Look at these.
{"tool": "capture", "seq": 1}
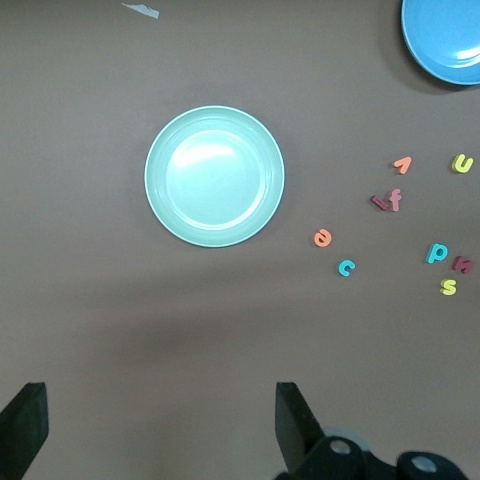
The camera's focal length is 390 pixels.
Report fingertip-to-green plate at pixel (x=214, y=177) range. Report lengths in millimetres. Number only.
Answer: 434
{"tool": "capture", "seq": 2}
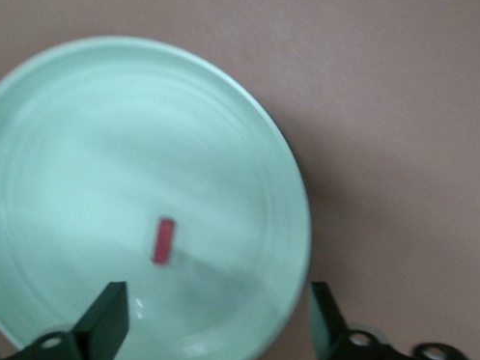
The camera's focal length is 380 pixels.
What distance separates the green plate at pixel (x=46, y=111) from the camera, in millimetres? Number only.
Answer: 206
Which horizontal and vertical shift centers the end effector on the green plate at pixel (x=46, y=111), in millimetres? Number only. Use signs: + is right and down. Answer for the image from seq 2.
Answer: [-98, -82]
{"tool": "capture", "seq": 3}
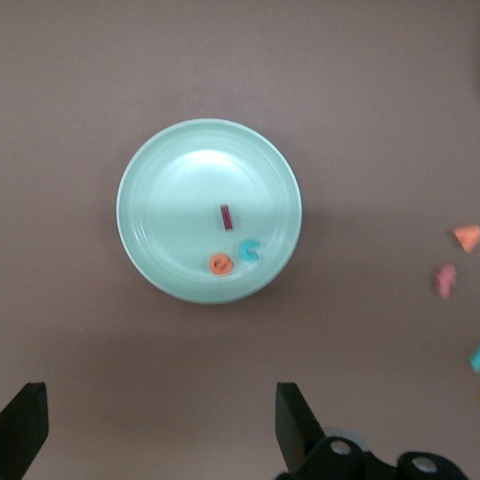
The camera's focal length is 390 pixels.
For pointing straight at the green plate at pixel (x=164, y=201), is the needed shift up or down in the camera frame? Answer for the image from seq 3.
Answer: up
